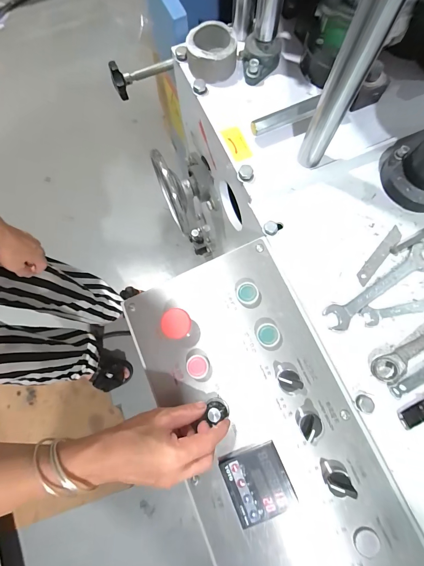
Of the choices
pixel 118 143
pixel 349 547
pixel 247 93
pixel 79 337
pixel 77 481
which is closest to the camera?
pixel 77 481

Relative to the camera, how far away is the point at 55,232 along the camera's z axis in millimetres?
1185

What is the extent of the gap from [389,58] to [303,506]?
2.135 ft

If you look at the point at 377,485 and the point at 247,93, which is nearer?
the point at 377,485

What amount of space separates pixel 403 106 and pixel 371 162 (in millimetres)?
112

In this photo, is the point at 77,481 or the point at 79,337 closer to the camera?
the point at 77,481

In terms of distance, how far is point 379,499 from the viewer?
11.95 inches

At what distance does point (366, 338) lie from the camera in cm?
34.7

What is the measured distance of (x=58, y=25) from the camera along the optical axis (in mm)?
1550

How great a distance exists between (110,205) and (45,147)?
1.341 ft

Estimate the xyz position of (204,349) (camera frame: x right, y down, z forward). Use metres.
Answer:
(-0.010, 0.089, 0.369)

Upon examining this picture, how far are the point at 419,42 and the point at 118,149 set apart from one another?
121.6 centimetres

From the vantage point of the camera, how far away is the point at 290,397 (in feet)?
1.120

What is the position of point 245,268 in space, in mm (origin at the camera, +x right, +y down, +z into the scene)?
(47, -20, 381)

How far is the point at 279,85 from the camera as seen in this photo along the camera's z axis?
43.8 centimetres

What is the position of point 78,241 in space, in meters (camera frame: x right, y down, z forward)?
(-0.581, -0.182, 1.189)

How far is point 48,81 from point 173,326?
177.4 cm

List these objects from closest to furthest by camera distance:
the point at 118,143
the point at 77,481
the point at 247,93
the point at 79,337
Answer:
the point at 77,481, the point at 247,93, the point at 79,337, the point at 118,143

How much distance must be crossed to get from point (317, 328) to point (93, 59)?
190.4 cm

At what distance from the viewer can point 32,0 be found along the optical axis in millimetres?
1561

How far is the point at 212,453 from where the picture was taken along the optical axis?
0.300 metres

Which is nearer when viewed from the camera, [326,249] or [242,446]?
[242,446]

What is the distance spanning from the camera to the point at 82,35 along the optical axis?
5.043ft
